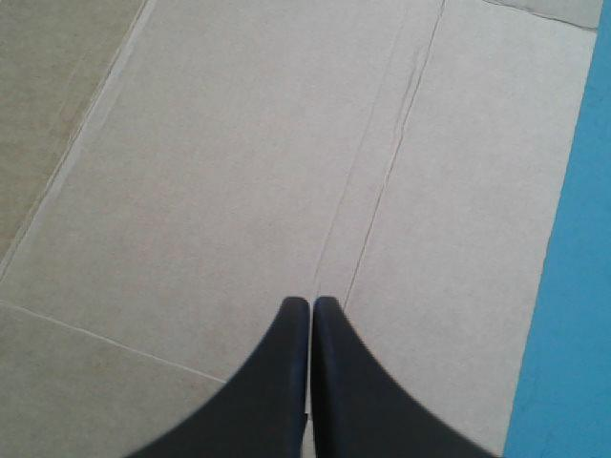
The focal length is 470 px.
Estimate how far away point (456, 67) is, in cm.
30.1
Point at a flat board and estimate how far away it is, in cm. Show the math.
Pixel: (239, 143)
Opposite edges: (81, 132), (547, 239)
Apparent size = sqrt((547 - 81)^2 + (239 - 132)^2) = 478 px
Actual size: about 28.3 cm
Distance = focal length * actual size / apparent size = 470 * 28.3 / 478 = 27.8 cm
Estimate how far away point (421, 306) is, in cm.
26.2
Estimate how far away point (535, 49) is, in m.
0.304
